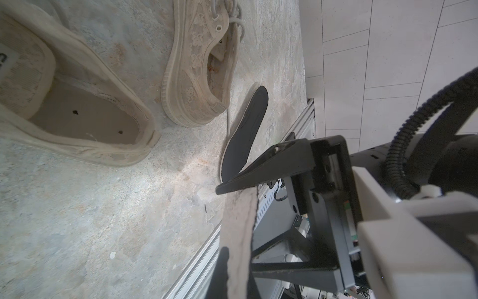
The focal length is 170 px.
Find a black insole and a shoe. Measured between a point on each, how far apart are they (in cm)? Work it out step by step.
Black insole: pixel (234, 160), depth ≈ 36.0 cm
Shoe: pixel (70, 110), depth ≈ 15.1 cm
Offset in the image plane ≈ 16.0 cm
Depth offset = 36.0 − 15.1 = 20.9 cm
Total distance = √(offset in the image plane² + depth offset²) = √(16.0² + 20.9²) = 26.3 cm
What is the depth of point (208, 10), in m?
0.202
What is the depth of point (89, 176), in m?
0.187
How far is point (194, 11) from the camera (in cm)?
20.2
